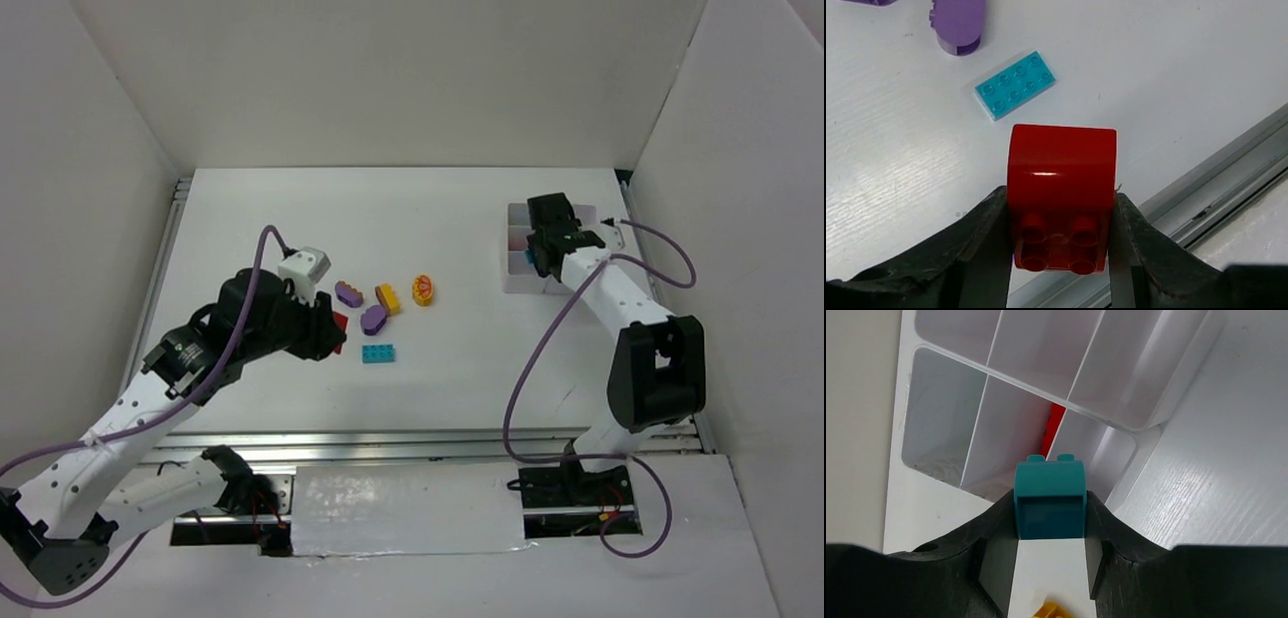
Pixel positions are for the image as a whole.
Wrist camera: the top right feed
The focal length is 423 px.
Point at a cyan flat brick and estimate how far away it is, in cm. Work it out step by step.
Position in the image: (1016, 85)
Endpoints: (983, 104), (1047, 66)
Size in pixels = √((1047 - 983)² + (104 - 66)²) = 74 px
Real size ≈ 6.4 cm
Depth = focal length × real size / size in pixels = 423 × 6.4 / 74 = 36.6 cm
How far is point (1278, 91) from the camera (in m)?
0.456
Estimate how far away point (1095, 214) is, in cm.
13.0
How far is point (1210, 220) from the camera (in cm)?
43.4
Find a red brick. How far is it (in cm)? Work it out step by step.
Position in the image: (1062, 193)
Endpoints: (1008, 196), (1113, 202)
Size in pixels = √((1113 - 1008)² + (202 - 196)²) = 105 px
Real size ≈ 3.2 cm
Depth = focal length × real size / size in pixels = 423 × 3.2 / 105 = 12.9 cm
